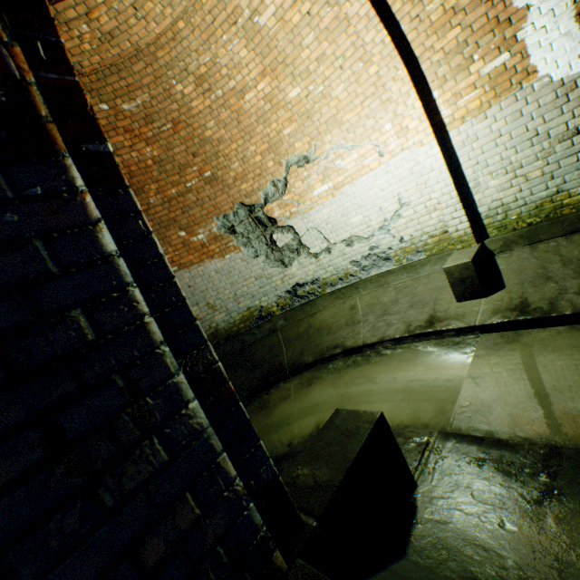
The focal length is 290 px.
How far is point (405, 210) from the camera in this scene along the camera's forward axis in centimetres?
465

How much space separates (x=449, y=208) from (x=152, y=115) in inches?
181

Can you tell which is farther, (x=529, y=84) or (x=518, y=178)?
(x=518, y=178)

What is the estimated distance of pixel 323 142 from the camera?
4816mm

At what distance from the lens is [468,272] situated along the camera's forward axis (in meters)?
3.67

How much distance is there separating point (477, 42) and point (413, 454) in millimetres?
4451

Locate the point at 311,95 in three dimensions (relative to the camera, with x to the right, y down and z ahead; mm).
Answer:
(326, -2972, 4434)

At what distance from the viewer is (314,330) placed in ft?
17.6

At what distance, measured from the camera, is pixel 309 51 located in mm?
4000

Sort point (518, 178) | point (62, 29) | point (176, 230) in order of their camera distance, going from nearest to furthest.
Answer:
point (62, 29) → point (518, 178) → point (176, 230)

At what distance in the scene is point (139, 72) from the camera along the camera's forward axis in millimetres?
3842

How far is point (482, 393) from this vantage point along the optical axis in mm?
2465

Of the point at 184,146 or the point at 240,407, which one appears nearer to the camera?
the point at 240,407

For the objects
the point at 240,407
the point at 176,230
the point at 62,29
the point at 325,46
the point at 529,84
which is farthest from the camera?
the point at 176,230

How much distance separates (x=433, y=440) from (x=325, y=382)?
190cm

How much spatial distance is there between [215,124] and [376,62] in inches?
101

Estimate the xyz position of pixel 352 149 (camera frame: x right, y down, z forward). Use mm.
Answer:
(1004, -2265, 4691)

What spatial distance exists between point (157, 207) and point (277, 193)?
7.25 ft

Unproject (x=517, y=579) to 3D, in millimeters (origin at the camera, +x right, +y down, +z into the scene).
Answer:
(890, 1131, 1133)

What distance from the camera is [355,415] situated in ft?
5.89

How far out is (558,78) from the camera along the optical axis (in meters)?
3.14

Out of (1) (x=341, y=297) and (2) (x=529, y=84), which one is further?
(1) (x=341, y=297)

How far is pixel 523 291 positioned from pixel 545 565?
9.85 ft
